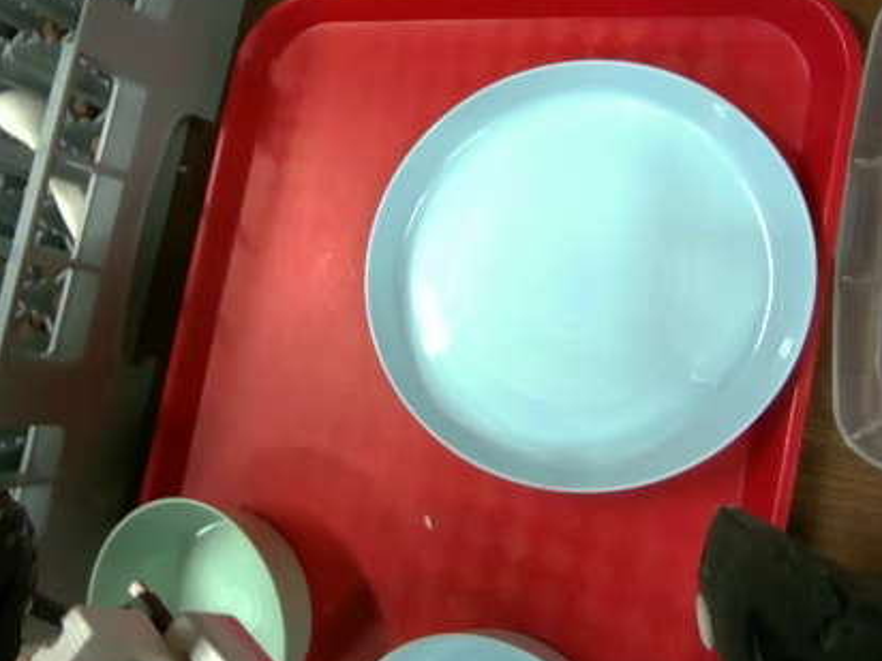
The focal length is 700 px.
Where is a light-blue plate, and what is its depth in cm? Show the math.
Location: (591, 264)
Edge pixels: (367, 277), (814, 277)
Size in pixels = 814 - 367 = 447 px
Actual size ≈ 18.5 cm
Depth = focal length · actual size / size in pixels = 700 · 18.5 / 447 = 29.0 cm
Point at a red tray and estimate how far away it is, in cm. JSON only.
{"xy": [444, 550], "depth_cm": 31.9}
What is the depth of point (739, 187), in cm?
28.4
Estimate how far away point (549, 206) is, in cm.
31.8
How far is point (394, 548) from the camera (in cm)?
33.0
